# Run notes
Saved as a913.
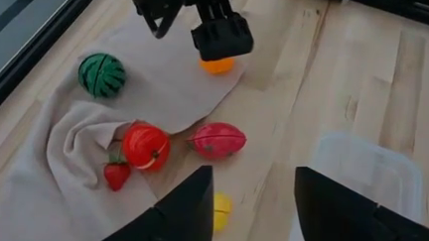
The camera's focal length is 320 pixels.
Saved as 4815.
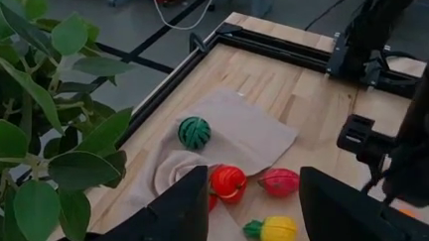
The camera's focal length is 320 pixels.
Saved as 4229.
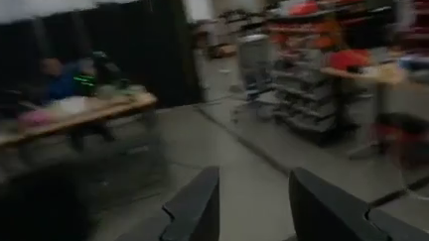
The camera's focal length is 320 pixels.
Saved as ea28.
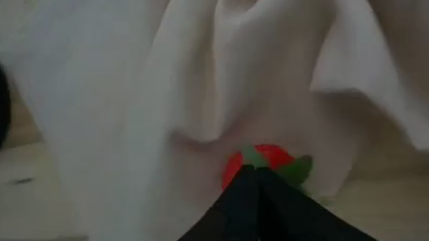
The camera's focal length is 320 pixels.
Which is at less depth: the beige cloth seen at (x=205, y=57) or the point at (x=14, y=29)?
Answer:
The beige cloth seen at (x=205, y=57)
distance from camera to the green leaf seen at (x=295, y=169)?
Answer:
12.3 cm
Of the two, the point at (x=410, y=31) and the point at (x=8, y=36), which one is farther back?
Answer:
The point at (x=8, y=36)
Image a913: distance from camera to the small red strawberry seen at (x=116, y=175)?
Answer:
39.7 cm
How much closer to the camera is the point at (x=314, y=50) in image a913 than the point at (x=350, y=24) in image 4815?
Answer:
18.1 cm
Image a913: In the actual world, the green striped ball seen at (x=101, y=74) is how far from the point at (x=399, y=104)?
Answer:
44.7 cm
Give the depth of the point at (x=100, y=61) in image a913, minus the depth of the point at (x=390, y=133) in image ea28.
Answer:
31.7 cm
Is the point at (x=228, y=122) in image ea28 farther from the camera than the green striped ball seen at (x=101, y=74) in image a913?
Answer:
No
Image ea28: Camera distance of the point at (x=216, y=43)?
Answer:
11.9 cm
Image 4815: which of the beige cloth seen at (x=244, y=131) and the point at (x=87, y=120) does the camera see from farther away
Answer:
The beige cloth seen at (x=244, y=131)
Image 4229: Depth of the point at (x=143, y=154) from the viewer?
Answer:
362.3 cm
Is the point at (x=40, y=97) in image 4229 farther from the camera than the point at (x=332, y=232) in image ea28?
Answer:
Yes
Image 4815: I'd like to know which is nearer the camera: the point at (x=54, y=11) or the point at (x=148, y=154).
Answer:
The point at (x=148, y=154)
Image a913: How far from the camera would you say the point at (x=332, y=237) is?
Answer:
7.5 cm
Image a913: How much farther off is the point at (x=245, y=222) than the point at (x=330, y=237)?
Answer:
32.1 cm
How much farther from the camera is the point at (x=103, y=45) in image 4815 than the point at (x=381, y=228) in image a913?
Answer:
236.7 cm
